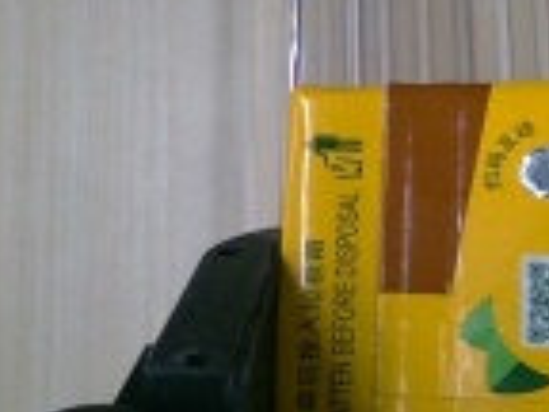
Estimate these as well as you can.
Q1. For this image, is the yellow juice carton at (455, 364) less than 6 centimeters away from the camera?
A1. no

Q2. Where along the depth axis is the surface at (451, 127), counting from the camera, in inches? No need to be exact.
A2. 3 inches

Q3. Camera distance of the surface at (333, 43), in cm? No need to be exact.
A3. 22 centimeters

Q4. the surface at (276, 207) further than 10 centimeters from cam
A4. yes

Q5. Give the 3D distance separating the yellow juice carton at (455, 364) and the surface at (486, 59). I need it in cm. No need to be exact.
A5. 15 centimeters

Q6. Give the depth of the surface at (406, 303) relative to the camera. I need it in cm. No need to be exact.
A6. 8 centimeters

